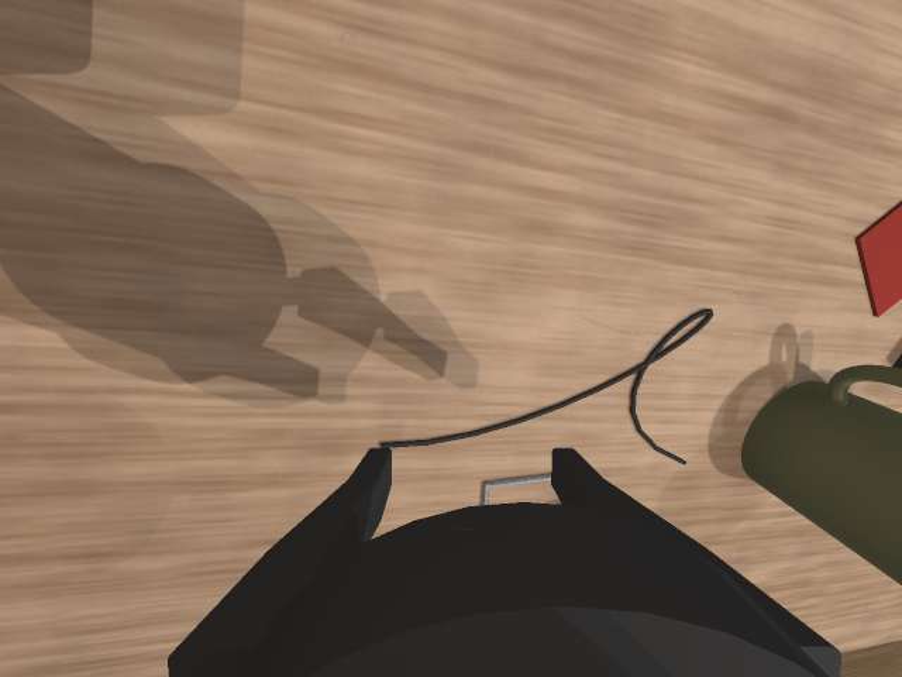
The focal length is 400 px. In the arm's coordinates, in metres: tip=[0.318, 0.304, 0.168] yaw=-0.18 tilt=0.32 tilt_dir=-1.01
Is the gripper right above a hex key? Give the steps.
Hex key: at (510, 483)
Where the gripper would land: (437, 390)
Error right in the picture: about 0.046 m
Error up in the picture: about -0.069 m
Picture right, in the arm's axes = (cos(yaw), sin(yaw)) = (cos(-0.18), sin(-0.18)) = (0.984, -0.179)
Picture up, in the arm's axes = (-sin(yaw), cos(yaw)) = (0.179, 0.984)
Move = error right * picture right + error up * picture up = 0.046 * (0.984, -0.179) + (-0.069) * (0.179, 0.984) = (0.033, -0.076) m
Goal = tip + move = (0.318, 0.304) + (0.033, -0.076) = (0.351, 0.228) m
Distance to move = sqrt(0.033^2 + (-0.076)^2) = 0.083 m
Lined up (within 0.02 m)? 0.083 >= 0.02, so no
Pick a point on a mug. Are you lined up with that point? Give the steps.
Mug: at (836, 461)
Where the gripper would land: (437, 390)
Error right in the picture: about 0.235 m
Error up in the picture: about -0.050 m
Picture right, in the arm's axes = (cos(yaw), sin(yaw)) = (cos(-0.18), sin(-0.18)) = (0.984, -0.179)
Picture up, in the arm's axes = (-sin(yaw), cos(yaw)) = (0.179, 0.984)
Move = error right * picture right + error up * picture up = 0.235 * (0.984, -0.179) + (-0.050) * (0.179, 0.984) = (0.222, -0.091) m
Goal = tip + move = (0.318, 0.304) + (0.222, -0.091) = (0.540, 0.213) m
Distance to move = sqrt(0.222^2 + (-0.091)^2) = 0.240 m
Lined up (within 0.02 m)? 0.240 >= 0.02, so no
